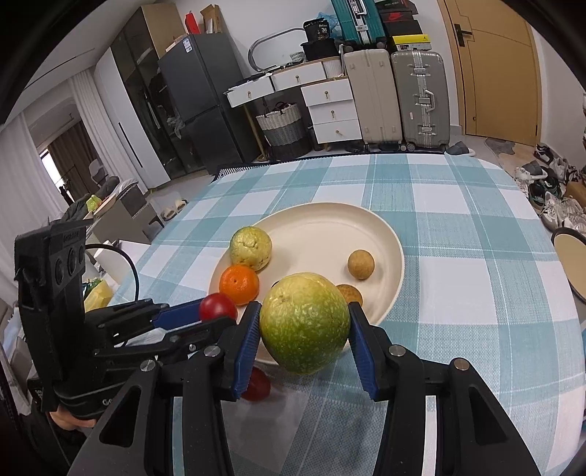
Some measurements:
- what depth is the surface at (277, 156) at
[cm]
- Around 194.5 cm
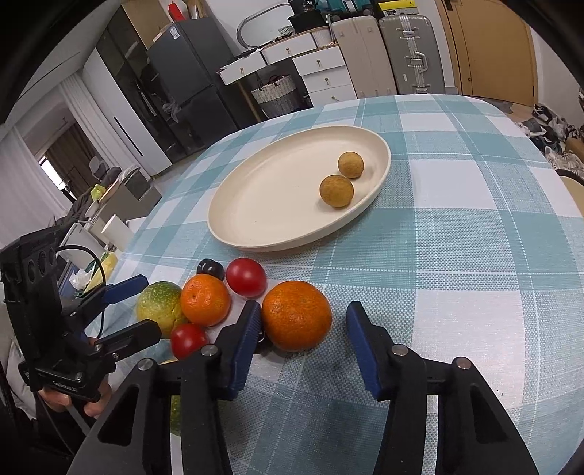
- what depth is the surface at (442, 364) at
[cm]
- Around 6.9 cm
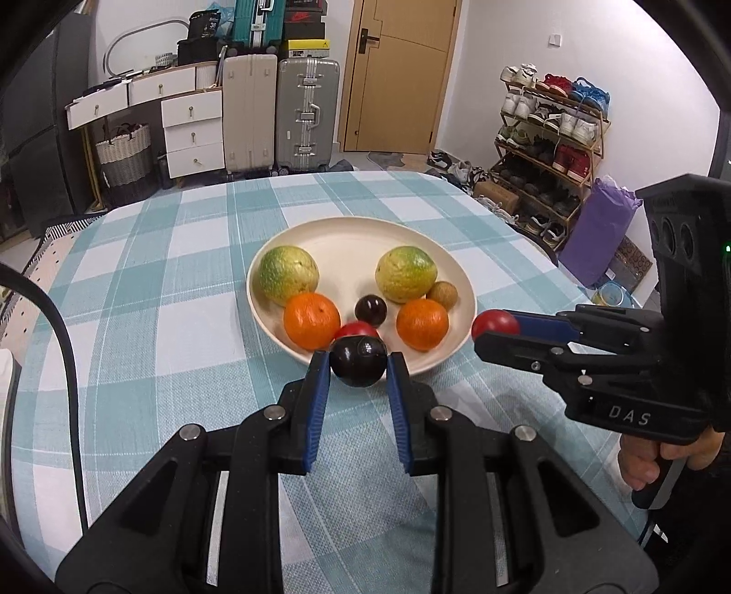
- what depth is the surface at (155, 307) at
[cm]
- Around 24.3 cm
